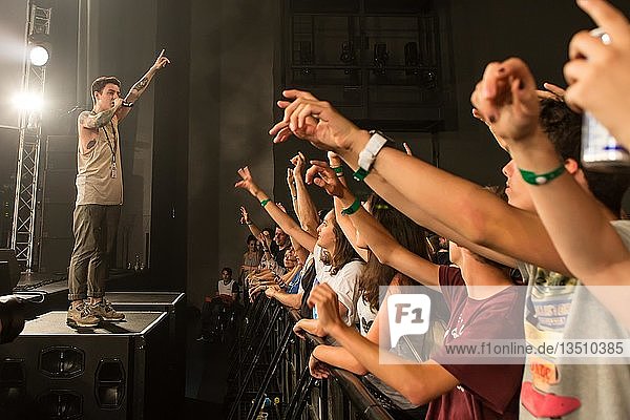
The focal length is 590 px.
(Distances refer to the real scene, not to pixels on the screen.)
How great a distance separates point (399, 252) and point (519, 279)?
1.28ft

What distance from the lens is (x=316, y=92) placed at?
630 cm

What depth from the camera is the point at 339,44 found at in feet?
22.3

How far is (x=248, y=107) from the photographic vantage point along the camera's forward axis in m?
8.18

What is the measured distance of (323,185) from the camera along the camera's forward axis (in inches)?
57.3

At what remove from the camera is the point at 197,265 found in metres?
7.91

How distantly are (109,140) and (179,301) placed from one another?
5.47 feet

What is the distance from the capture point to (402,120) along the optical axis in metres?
6.32

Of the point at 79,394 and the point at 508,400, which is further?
the point at 79,394

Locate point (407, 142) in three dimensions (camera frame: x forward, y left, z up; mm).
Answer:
(6609, -1036, 755)

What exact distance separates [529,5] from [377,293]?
18.3ft

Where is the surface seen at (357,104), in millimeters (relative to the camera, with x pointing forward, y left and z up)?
(6246, -448, 1112)

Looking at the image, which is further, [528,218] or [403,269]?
[403,269]

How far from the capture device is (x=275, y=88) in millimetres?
7422

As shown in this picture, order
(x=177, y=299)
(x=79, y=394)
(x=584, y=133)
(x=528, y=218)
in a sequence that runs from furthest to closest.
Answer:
(x=177, y=299)
(x=79, y=394)
(x=528, y=218)
(x=584, y=133)

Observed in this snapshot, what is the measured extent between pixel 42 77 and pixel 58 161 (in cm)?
80

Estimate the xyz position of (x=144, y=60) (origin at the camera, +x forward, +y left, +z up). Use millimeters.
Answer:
(6336, 1824, 1599)

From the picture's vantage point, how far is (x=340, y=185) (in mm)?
1460

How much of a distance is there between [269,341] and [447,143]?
3.69m

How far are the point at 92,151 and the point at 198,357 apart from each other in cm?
453

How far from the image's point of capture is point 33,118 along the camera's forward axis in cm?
549

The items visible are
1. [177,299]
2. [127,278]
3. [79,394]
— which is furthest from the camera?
[127,278]

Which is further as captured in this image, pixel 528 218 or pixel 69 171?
pixel 69 171
